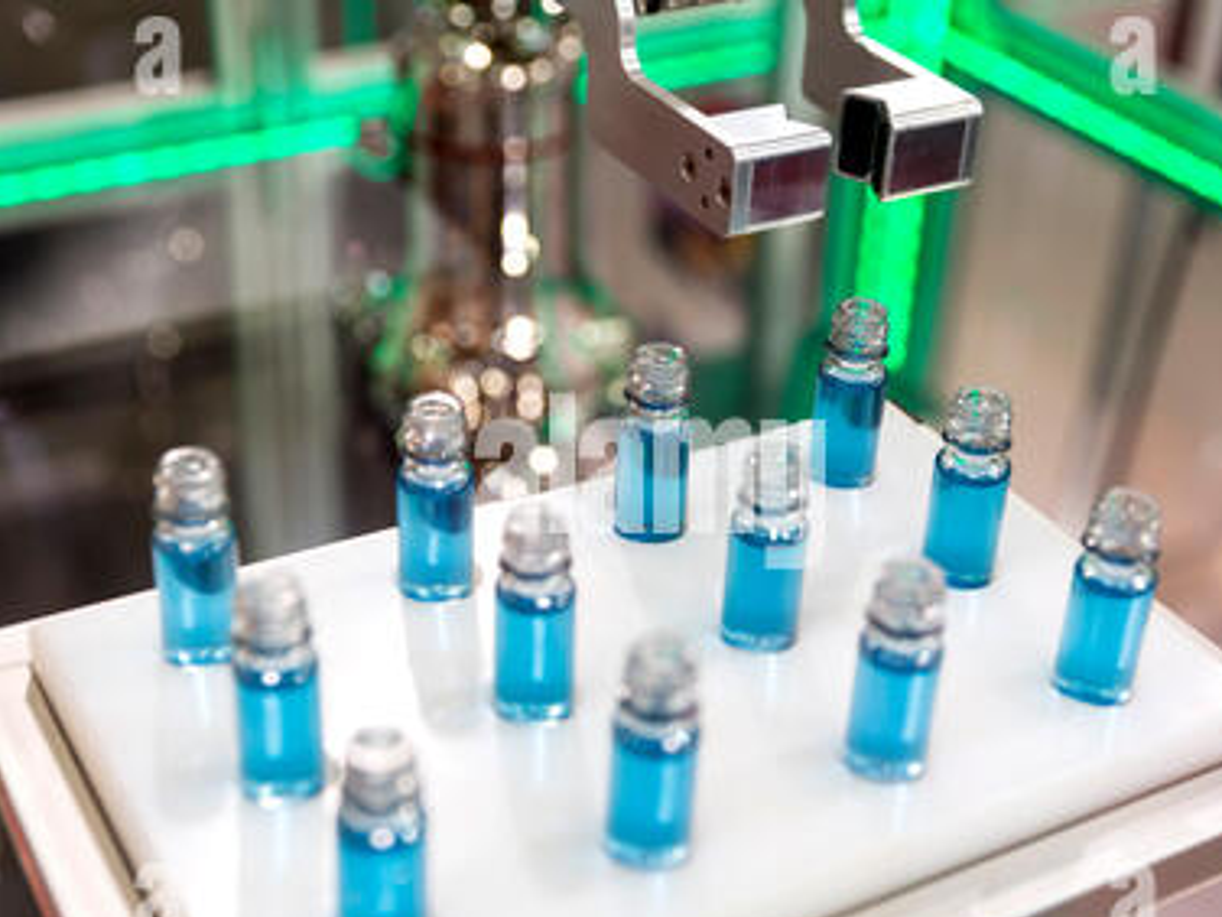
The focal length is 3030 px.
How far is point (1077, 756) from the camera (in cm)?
53.7
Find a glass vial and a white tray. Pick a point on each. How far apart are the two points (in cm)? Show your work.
Glass vial: at (654, 756), depth ≈ 49.3 cm
White tray: at (560, 772), depth ≈ 52.4 cm
Gap across the image ≈ 1.7 cm
Depth gap = 52.4 − 49.3 = 3.1 cm
Distance = √(gap across the image² + depth gap²) = √(1.7² + 3.1²) = 3.5 cm
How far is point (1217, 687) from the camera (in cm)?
55.6
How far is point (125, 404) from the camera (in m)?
0.660
